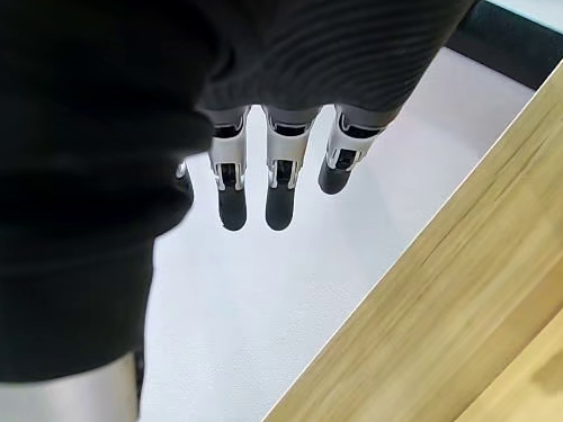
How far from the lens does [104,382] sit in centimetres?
5.3

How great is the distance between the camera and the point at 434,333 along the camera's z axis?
190 mm

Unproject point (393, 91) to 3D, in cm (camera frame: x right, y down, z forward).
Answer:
(2.2, -2.3, 7.0)

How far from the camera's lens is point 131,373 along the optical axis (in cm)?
5.8

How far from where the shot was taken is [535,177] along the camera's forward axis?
184 millimetres

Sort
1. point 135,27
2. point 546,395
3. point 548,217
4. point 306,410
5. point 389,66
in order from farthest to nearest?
point 306,410, point 548,217, point 546,395, point 389,66, point 135,27

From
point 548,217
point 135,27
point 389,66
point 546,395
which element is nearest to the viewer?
point 135,27

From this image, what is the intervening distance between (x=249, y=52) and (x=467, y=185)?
18.1cm

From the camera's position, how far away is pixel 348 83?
0.065 metres

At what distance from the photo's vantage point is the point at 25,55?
0.115 feet

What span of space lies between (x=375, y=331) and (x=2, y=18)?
8.23 inches

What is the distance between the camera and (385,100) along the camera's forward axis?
7.3 cm

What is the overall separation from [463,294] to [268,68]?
0.584ft

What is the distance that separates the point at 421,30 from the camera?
5.5 cm

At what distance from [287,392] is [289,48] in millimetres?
213

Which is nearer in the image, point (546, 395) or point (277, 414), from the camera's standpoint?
point (546, 395)

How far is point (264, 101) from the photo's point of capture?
70 millimetres

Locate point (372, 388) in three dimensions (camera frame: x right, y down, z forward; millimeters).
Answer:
(54, 105, 196)

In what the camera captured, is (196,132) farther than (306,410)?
No

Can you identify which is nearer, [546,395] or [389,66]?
[389,66]

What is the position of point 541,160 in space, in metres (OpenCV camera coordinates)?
(0.133, -0.025, 0.185)

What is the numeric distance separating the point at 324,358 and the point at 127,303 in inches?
7.14
